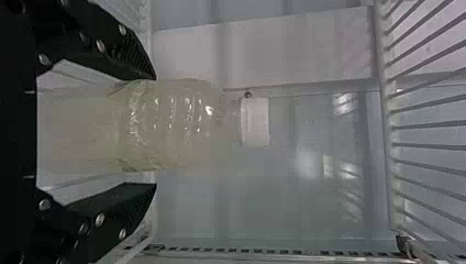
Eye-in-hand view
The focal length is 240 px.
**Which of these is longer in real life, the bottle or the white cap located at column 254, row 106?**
bottle

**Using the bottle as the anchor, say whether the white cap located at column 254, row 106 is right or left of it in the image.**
right

